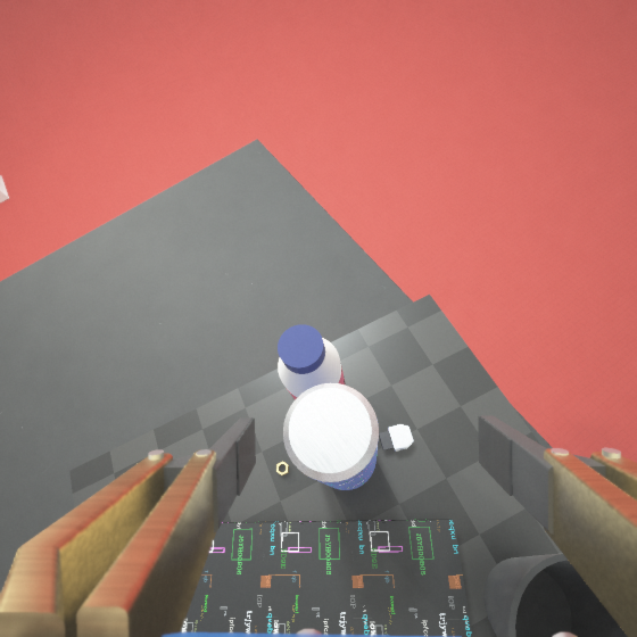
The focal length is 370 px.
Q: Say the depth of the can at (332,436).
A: 7.9 in
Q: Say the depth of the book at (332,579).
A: 10.6 in
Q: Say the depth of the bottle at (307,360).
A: 9.3 in
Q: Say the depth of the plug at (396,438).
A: 12.3 in
